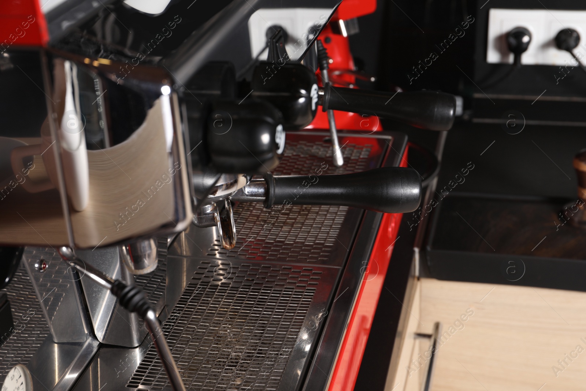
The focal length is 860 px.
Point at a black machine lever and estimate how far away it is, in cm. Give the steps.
Position in the image: (340, 190)
Edges: (231, 197), (421, 190)
Size in pixels = √((421 - 231)² + (197 - 190)²) = 190 px
Actual size ≈ 15.8 cm
Distance from the camera = focal length · actual size / size in pixels = 860 · 15.8 / 190 = 71.5 cm
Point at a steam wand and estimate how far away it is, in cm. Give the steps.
Position in the image: (330, 112)
Edges: (318, 39), (339, 166)
Size in pixels = √((339 - 318)² + (166 - 39)²) = 129 px
Actual size ≈ 16.3 cm
Distance from the camera = focal length · actual size / size in pixels = 860 · 16.3 / 129 = 108.7 cm
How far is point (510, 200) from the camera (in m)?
1.270
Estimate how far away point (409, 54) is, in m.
1.532
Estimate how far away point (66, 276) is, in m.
0.750
